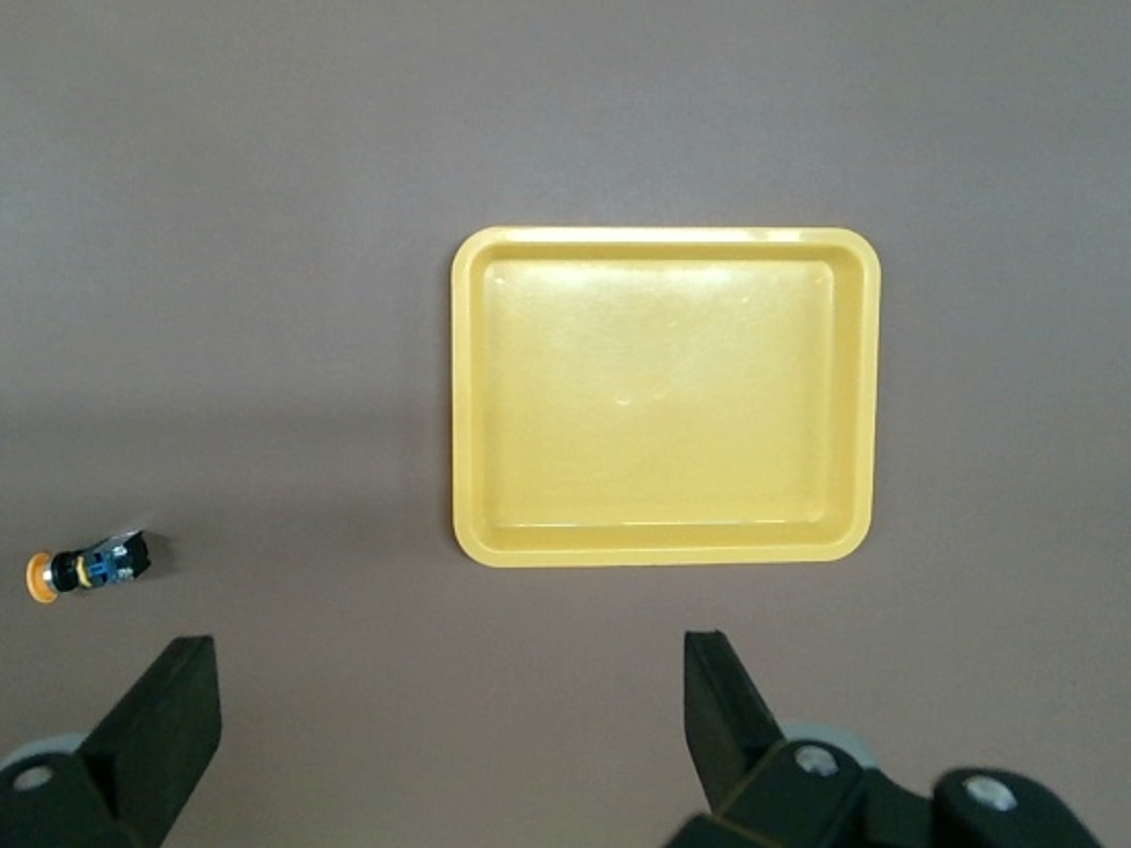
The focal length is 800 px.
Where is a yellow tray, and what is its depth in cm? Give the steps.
Position in the image: (666, 388)
Endpoints: (453, 396), (873, 396)
Apparent size = 873 - 453 = 420 px
Real size: about 33.0 cm
Distance = focal length * real size / apparent size = 800 * 33.0 / 420 = 62.9 cm
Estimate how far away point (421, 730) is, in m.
0.656
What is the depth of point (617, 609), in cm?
65.3
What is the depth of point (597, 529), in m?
0.643
